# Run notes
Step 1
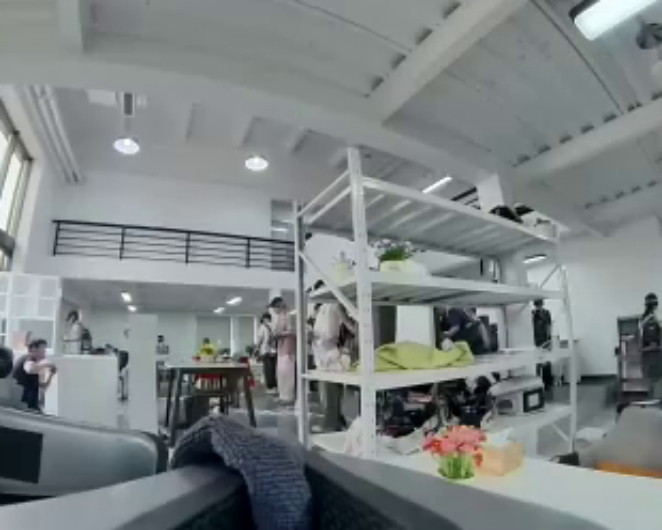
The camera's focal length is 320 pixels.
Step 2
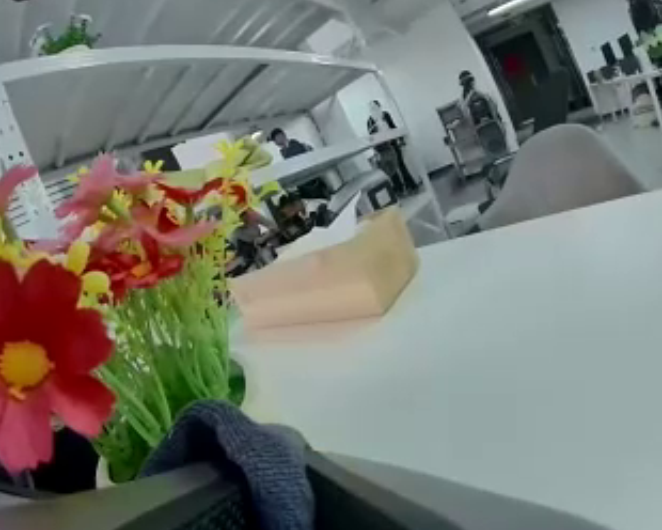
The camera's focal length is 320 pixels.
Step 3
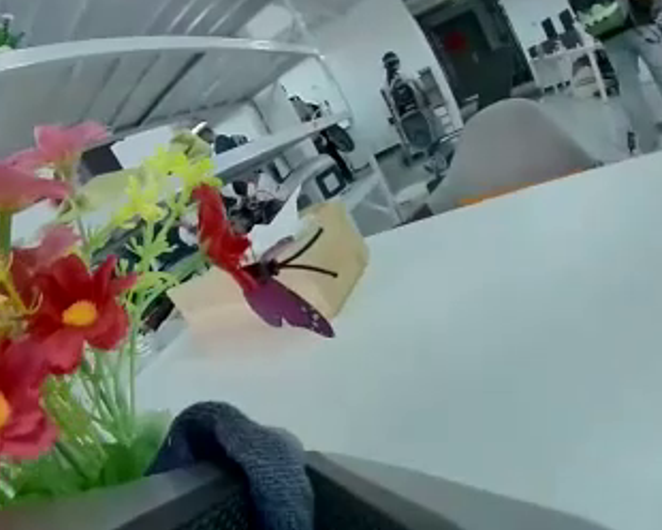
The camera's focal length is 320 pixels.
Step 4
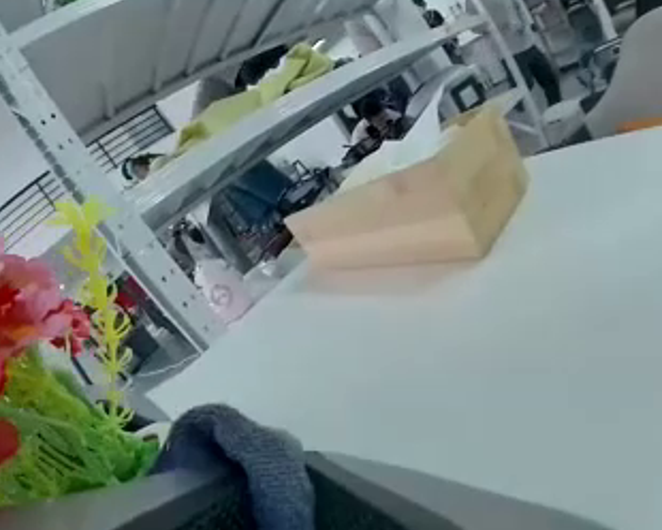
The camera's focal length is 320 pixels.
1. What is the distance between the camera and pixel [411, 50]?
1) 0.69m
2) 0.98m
2)
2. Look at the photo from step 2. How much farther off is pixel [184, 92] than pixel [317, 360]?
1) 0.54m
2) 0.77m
2)
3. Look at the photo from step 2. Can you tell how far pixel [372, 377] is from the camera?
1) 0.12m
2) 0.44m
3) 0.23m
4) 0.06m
3)
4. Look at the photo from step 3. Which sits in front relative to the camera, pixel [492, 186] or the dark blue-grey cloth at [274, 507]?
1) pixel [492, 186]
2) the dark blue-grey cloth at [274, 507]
2)
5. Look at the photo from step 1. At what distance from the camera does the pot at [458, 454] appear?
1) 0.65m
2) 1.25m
1)
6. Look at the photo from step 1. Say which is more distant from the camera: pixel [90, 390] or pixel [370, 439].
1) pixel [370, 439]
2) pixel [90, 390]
2)
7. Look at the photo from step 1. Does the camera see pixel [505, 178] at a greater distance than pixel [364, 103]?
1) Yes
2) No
1)
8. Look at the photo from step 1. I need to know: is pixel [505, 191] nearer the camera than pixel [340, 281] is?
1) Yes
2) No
2)
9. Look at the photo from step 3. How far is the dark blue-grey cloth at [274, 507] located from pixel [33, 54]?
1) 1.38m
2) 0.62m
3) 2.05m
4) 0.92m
4)
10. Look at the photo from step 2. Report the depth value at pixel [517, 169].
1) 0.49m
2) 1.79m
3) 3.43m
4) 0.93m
4)
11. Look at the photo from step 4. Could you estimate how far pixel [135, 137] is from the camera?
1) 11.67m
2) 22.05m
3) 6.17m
3)
